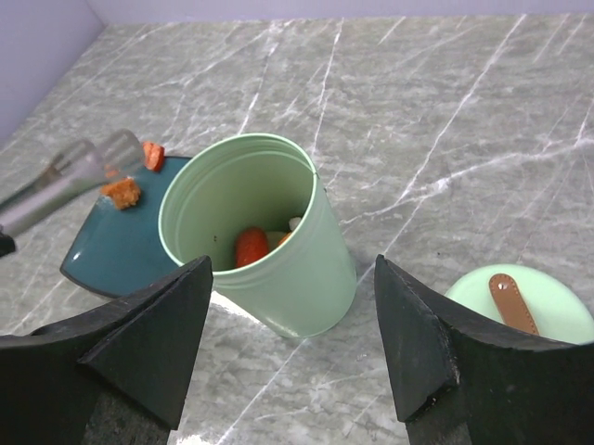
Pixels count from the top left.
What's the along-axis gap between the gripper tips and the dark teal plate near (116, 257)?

6.0 inches

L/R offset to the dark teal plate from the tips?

8.4 inches to the left

